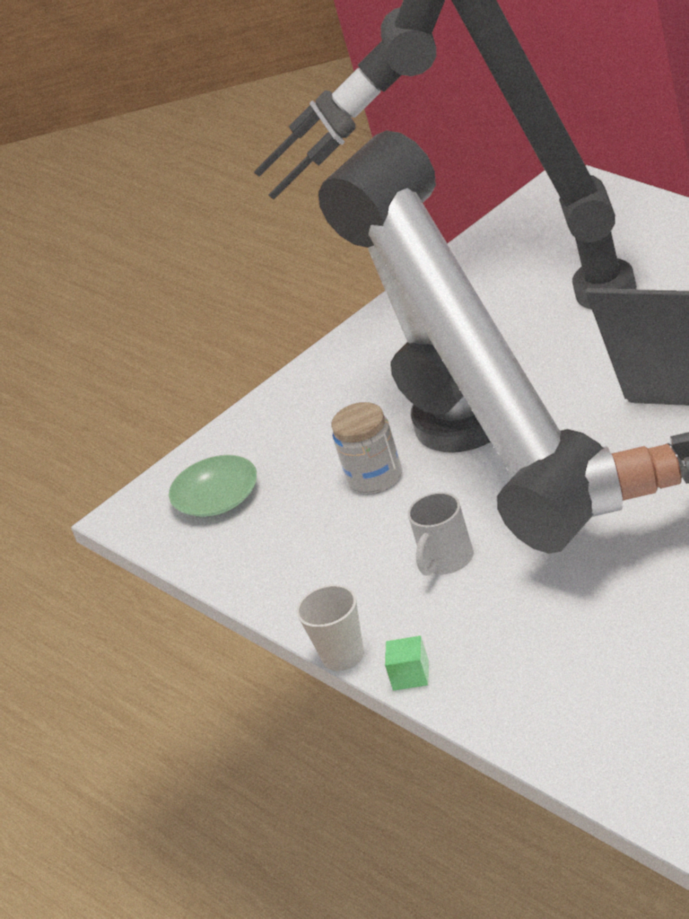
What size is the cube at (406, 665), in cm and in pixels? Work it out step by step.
Real size ≈ 5.9 cm
Edges: (403, 638), (410, 687)
Size in the image = √((410 - 403)² + (687 - 638)²) = 49 px
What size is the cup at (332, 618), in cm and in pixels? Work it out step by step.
Real size ≈ 10.5 cm
Edges: (317, 588), (356, 665)
Size in the image = √((356 - 317)² + (665 - 588)²) = 86 px
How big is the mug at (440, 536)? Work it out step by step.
Real size ≈ 10.4 cm
Edges: (432, 492), (448, 573)
Size in the image = √((448 - 432)² + (573 - 492)²) = 83 px
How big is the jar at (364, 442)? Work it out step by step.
Real size ≈ 12.2 cm
Edges: (352, 403), (380, 491)
Size in the image = √((380 - 352)² + (491 - 403)²) = 92 px
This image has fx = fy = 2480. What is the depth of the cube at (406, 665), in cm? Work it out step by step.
Distance from the camera = focal length × real size / size in the image = 2480 × 5.9 / 49 = 298.6 cm
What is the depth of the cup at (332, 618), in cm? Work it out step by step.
Distance from the camera = focal length × real size / size in the image = 2480 × 10.5 / 86 = 302.8 cm
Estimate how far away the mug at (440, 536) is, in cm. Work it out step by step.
Distance from the camera = focal length × real size / size in the image = 2480 × 10.4 / 83 = 310.7 cm
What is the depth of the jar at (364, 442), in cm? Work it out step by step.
Distance from the camera = focal length × real size / size in the image = 2480 × 12.2 / 92 = 328.9 cm
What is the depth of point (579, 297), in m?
3.49
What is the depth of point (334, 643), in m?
2.99
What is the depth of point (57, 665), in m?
4.27
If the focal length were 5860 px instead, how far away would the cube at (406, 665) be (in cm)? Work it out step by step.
Distance from the camera = focal length × real size / size in the image = 5860 × 5.9 / 49 = 705.6 cm
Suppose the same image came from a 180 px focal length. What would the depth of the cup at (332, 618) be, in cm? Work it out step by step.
Distance from the camera = focal length × real size / size in the image = 180 × 10.5 / 86 = 22.0 cm
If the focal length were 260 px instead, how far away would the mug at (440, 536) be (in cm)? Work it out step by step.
Distance from the camera = focal length × real size / size in the image = 260 × 10.4 / 83 = 32.6 cm
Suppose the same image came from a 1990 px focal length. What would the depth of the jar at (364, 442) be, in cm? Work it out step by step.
Distance from the camera = focal length × real size / size in the image = 1990 × 12.2 / 92 = 263.9 cm
